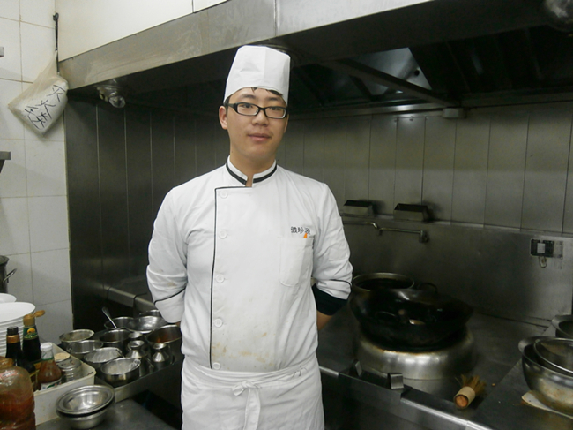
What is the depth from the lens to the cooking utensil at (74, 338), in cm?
167.6
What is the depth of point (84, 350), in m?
1.544
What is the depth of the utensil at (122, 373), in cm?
131.4
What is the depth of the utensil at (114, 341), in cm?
163.4
